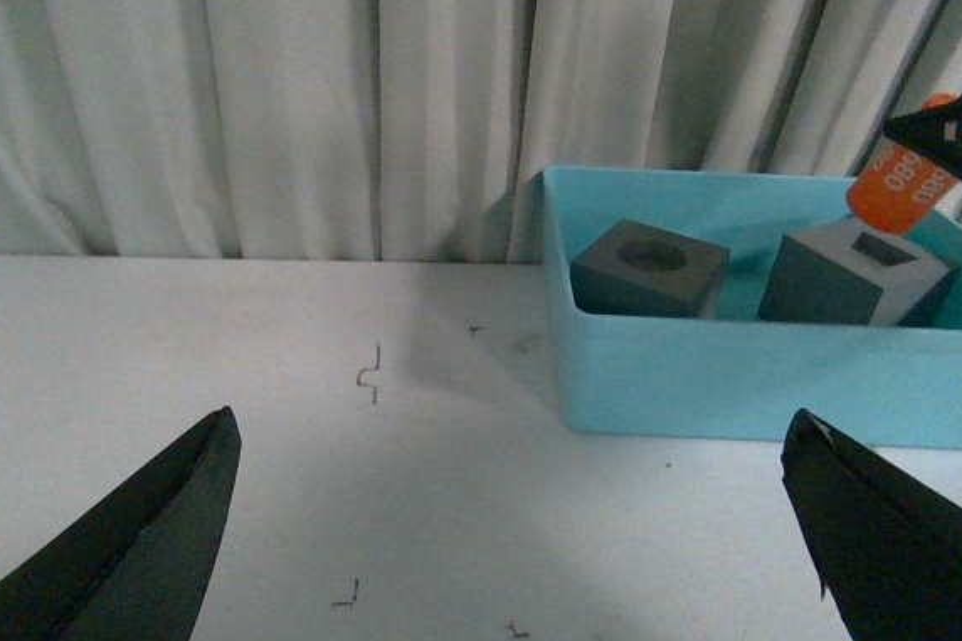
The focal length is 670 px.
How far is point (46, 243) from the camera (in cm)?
64.9
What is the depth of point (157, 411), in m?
0.482
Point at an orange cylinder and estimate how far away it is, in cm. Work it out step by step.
Pixel: (905, 179)
Opposite edges: (874, 226), (922, 157)
Apparent size = √((922 − 874)² + (226 − 157)²) = 84 px
True size ≈ 5.1 cm
Distance = focal length × true size / apparent size = 670 × 5.1 / 84 = 40.7 cm
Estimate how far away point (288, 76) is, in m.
0.542
